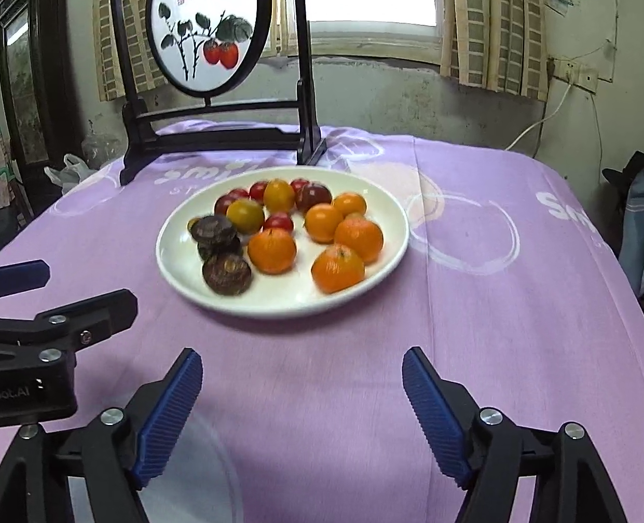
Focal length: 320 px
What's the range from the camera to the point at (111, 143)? 123.1 centimeters.
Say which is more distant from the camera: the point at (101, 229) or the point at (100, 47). The point at (100, 47).
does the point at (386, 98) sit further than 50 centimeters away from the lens Yes.
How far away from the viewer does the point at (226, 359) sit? 22.9 centimeters.
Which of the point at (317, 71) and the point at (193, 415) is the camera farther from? The point at (317, 71).
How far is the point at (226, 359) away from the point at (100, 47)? 131.6 centimeters.
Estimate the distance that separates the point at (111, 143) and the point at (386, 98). 126.3 centimeters.
